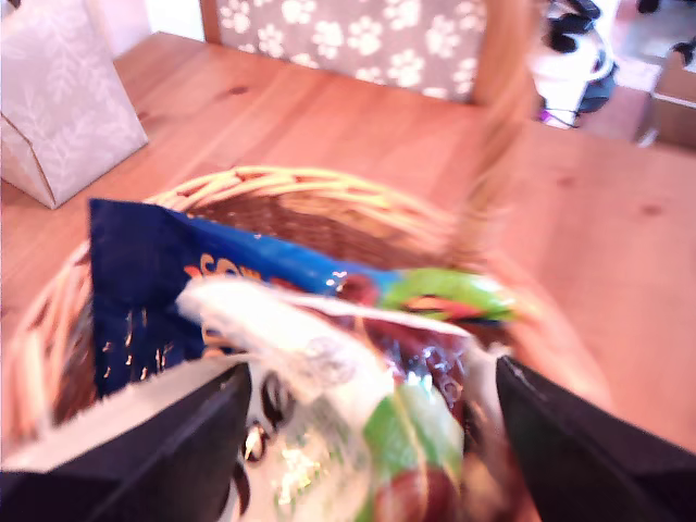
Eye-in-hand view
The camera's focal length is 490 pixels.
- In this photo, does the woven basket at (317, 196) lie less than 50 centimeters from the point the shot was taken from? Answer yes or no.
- yes
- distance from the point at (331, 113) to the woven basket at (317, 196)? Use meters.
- Looks like 0.255 meters.
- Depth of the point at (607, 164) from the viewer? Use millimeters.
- It's 431 millimeters away.
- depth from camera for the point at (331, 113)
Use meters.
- 0.483 meters, roughly.
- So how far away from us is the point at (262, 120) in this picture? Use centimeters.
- It's 47.8 centimeters away.
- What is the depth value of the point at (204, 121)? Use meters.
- Maybe 0.478 meters.
